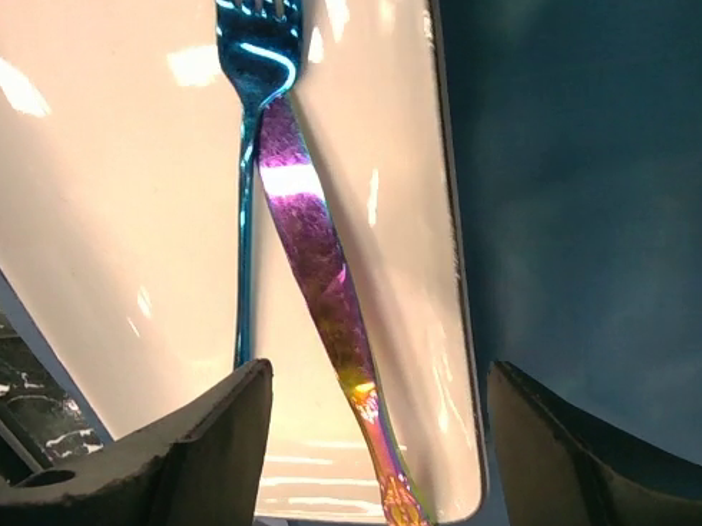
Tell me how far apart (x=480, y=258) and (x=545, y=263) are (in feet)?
0.070

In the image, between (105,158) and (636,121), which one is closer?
(636,121)

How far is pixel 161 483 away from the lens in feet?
0.253

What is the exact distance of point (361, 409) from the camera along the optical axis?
200mm

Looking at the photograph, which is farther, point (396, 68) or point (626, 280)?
point (626, 280)

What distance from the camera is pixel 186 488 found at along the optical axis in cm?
8.6

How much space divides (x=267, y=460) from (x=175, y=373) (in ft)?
0.181

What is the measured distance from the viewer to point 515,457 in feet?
0.377

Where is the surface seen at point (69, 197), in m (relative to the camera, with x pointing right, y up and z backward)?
(-0.092, 0.021, -0.190)

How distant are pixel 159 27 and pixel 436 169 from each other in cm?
8.3

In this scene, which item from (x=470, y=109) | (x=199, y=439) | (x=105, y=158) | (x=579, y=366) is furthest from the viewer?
(x=579, y=366)

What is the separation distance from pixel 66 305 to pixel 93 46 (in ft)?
0.296

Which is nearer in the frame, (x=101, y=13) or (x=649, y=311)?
(x=101, y=13)

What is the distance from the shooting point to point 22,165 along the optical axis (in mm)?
182

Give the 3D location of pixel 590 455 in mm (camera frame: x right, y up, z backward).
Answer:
(36, -29, -80)

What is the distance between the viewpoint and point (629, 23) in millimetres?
141

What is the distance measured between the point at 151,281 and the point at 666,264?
0.177 m

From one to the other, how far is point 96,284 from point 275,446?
0.319ft

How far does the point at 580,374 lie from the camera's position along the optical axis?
205 mm

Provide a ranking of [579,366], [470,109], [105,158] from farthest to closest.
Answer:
[579,366] > [105,158] > [470,109]

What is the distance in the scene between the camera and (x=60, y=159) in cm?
18.4

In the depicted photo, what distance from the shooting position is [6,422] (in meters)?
0.308

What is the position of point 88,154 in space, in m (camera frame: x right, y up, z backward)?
(-0.082, 0.034, -0.183)
